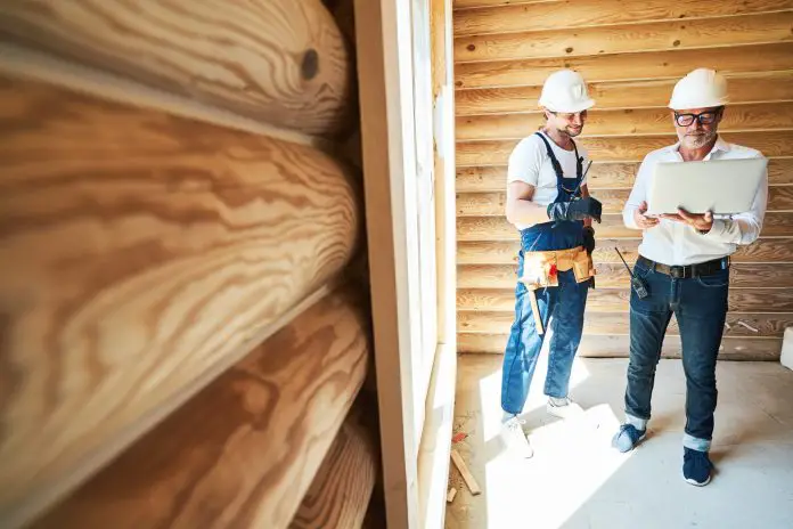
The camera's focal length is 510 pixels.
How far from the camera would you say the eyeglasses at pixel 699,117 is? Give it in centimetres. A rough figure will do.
Roughly 207 cm.
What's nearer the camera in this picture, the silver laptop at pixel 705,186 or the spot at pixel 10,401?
The spot at pixel 10,401.
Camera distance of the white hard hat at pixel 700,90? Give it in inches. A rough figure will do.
Roughly 82 in.
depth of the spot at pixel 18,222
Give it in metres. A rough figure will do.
Roughly 0.52 m.
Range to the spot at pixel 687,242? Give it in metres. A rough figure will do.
Roughly 2.07 m.
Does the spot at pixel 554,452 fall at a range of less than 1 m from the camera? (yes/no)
No.
